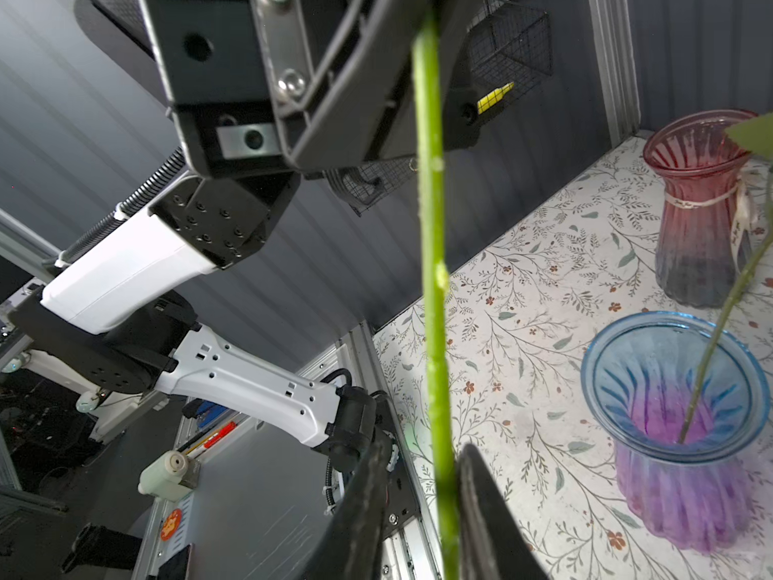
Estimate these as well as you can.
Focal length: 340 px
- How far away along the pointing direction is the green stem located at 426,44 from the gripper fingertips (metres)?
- 0.014 m
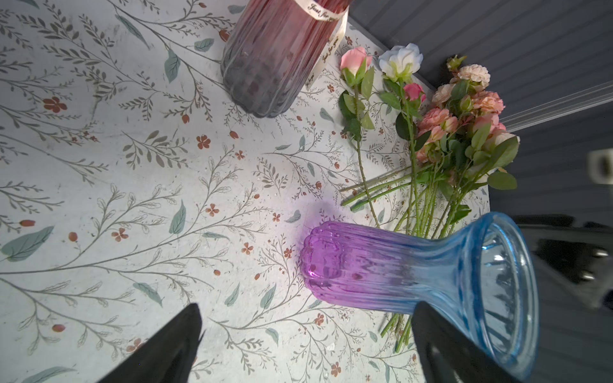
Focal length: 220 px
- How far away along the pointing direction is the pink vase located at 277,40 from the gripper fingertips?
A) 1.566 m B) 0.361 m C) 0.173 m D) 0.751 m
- C)
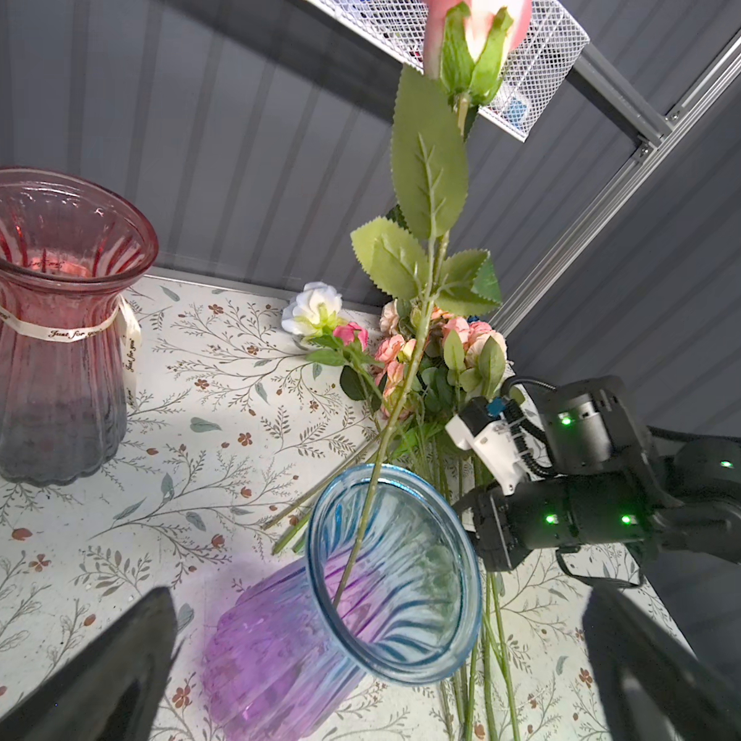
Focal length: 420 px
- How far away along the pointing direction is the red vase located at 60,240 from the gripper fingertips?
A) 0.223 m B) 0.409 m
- A)
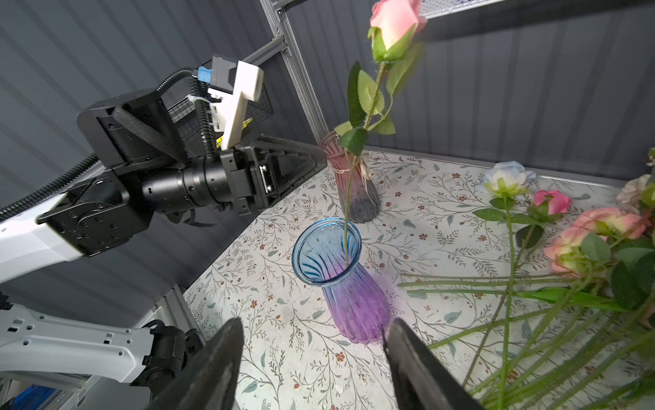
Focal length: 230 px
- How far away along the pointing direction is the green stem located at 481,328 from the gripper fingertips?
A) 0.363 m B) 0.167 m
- B)
